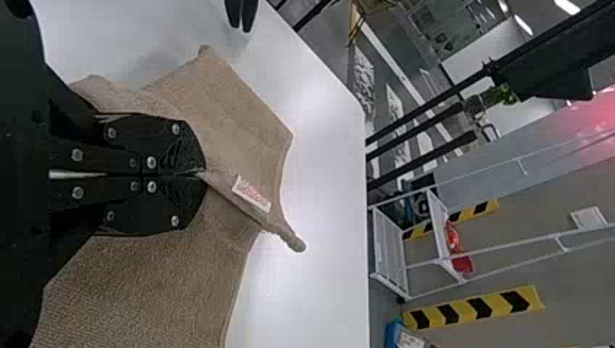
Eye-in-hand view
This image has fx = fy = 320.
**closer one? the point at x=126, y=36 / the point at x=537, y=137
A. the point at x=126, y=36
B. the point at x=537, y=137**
A

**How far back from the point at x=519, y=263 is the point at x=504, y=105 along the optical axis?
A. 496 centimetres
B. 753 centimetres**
B

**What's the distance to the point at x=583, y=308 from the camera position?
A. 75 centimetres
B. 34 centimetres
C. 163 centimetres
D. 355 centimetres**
C

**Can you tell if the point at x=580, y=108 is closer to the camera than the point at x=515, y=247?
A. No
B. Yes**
A

